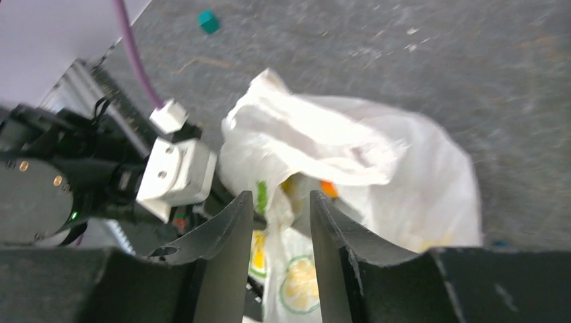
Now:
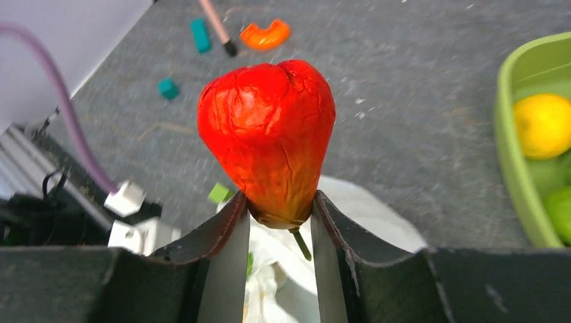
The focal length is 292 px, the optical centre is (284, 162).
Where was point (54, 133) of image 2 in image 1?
[109, 67]
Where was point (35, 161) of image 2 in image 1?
[92, 93]
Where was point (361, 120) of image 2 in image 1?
[410, 53]
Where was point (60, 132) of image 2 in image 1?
[114, 66]
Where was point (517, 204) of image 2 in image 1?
out of view
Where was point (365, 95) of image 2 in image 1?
[420, 24]
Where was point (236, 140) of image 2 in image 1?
moved
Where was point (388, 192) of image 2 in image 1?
hidden
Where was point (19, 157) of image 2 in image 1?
[80, 88]
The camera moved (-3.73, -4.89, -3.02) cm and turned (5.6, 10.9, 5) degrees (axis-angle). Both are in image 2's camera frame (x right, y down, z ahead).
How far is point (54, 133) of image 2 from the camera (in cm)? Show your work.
In image 1: (109, 67)
Lens distortion: small
Without the rotation = (109, 67) rotated by (-5.6, -10.9, -5) degrees = (21, 106)
Parallax in x = 21 − 54 = -33 px
Pixels from centre = 21 − 284 = -263 px
Depth = (focal length × move right − pixels from centre × move ahead) ÷ parallax = (292 × (-3.73) − (-263) × (-3.02)) ÷ (-33) = (-1089.16 − 794.26) ÷ (-33) = -1883.42 ÷ (-33) = 57.1 cm
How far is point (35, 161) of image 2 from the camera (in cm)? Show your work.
In image 1: (92, 93)
Lens distortion: small
Without the rotation = (92, 93) rotated by (-5.6, -10.9, -5) degrees = (-1, 136)
Parallax in x = -1 − 35 = -36 px
Pixels from centre = -1 − 284 = -285 px
Depth = (focal length × move right − pixels from centre × move ahead) ÷ parallax = (292 × (-3.73) − (-285) × (-3.02)) ÷ (-36) = (-1089.16 − 860.7) ÷ (-36) = -1949.86 ÷ (-36) = 54.2 cm
